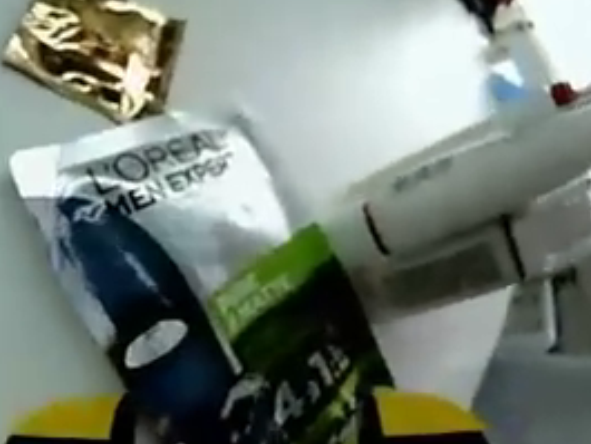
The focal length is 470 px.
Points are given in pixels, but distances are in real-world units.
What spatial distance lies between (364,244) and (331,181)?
0.166 ft

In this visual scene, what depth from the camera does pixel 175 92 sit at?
0.172m

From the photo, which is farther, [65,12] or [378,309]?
[378,309]

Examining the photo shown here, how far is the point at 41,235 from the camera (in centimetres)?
11.5

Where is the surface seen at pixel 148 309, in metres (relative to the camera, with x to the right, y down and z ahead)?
(-0.043, 0.026, 0.133)

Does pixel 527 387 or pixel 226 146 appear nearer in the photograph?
pixel 226 146

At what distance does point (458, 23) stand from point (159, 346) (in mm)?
907

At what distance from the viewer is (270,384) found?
0.525ft

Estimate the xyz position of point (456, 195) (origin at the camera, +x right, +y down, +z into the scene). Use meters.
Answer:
(0.060, -0.009, 0.169)

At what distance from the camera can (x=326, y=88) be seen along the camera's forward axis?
27.1cm

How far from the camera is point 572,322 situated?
78.08 inches

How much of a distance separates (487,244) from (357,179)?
0.097 m

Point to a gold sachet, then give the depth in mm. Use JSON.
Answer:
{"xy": [94, 41], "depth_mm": 149}

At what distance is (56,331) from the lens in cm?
11.0

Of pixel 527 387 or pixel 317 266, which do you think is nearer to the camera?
pixel 317 266

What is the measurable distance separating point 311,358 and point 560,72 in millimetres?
2270

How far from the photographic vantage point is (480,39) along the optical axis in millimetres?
1029

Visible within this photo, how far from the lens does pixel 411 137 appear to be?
35.3cm
